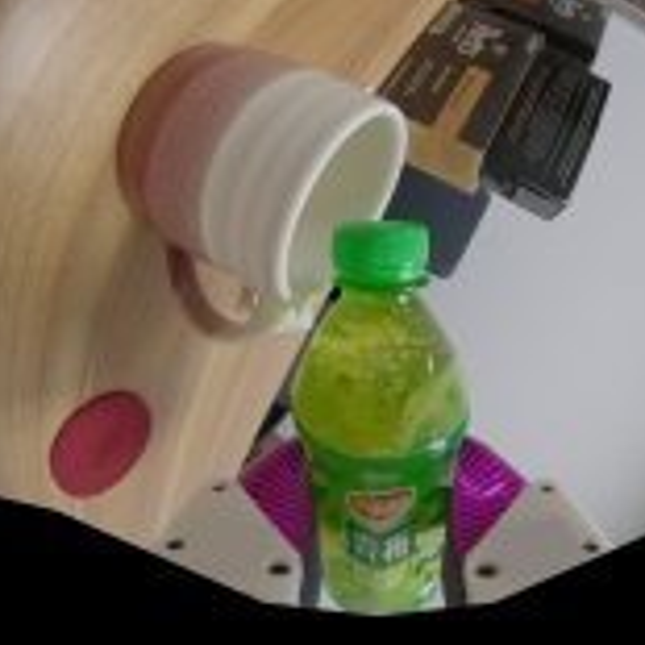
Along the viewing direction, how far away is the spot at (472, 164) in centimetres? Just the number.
23.7
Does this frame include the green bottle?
Yep
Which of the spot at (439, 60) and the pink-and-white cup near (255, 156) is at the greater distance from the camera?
spot at (439, 60)
